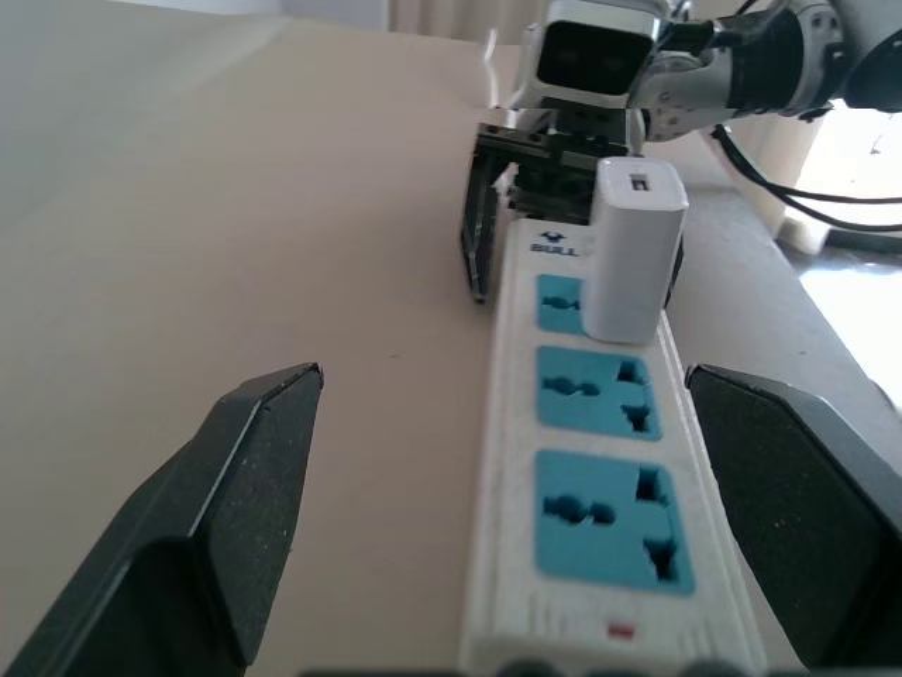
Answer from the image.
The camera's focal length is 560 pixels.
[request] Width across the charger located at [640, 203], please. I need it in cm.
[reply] Around 2 centimetres
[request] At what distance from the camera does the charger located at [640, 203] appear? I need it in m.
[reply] Around 0.15 metres
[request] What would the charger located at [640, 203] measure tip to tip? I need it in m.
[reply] Around 0.06 metres
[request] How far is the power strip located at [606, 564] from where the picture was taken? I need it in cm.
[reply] Around 12 centimetres
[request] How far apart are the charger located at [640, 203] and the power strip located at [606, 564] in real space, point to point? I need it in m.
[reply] Around 0.09 metres
